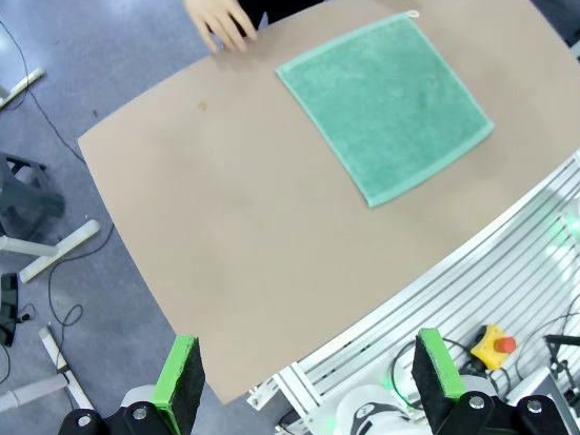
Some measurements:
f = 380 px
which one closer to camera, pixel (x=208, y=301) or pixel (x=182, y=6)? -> pixel (x=208, y=301)
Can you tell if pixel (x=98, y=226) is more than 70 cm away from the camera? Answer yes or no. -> yes
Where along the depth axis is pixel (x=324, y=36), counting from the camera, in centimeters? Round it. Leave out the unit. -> 75
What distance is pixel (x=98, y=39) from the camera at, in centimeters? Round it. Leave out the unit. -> 174
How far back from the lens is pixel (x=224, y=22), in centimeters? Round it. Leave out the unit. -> 66
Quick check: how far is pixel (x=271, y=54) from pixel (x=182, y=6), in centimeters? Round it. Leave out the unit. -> 141
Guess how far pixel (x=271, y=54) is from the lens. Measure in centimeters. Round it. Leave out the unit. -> 74
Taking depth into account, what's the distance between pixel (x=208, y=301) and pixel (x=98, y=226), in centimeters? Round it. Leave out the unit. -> 115
